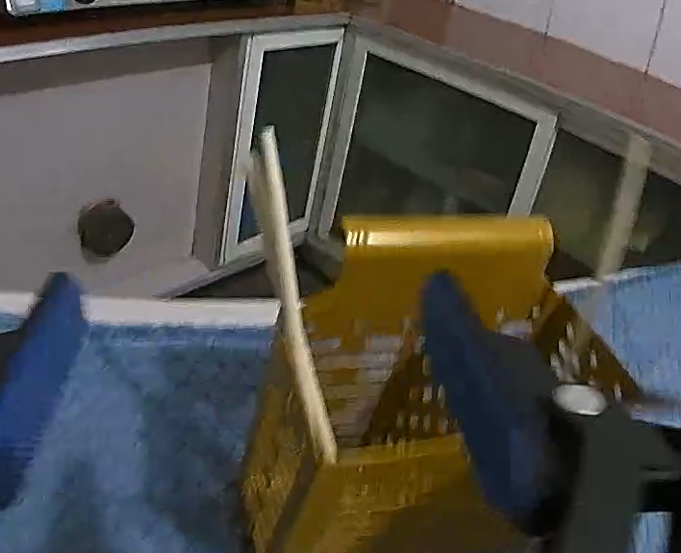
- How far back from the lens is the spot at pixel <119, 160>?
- 110.7 cm.
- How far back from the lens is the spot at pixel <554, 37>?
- 154.3 cm.
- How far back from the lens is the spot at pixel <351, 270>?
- 23.4 cm.
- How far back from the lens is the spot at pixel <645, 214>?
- 107.7 cm.
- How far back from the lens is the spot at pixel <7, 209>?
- 94.5 cm.
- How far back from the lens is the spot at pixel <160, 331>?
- 38.1 cm.
